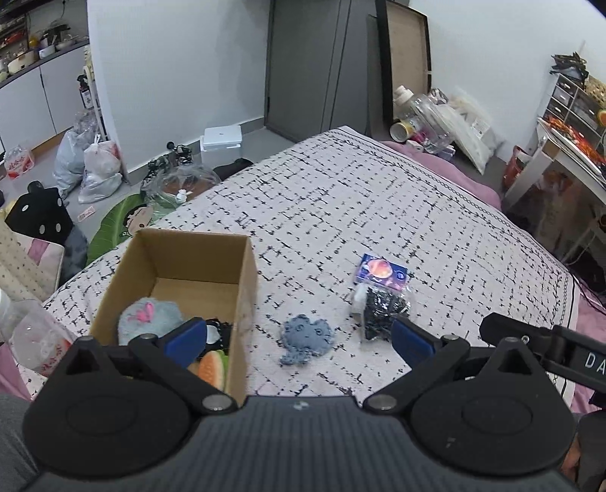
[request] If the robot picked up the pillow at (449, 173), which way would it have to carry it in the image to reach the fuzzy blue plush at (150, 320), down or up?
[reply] down
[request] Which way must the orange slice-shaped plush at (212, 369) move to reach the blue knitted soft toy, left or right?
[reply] right
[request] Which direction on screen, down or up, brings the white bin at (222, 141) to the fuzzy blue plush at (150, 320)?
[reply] down
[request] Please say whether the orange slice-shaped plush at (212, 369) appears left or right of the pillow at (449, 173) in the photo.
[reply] left
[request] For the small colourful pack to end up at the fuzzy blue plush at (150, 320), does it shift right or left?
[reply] left
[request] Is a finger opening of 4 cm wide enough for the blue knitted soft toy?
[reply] nope
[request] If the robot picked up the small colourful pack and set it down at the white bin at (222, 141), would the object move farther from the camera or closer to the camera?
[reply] farther
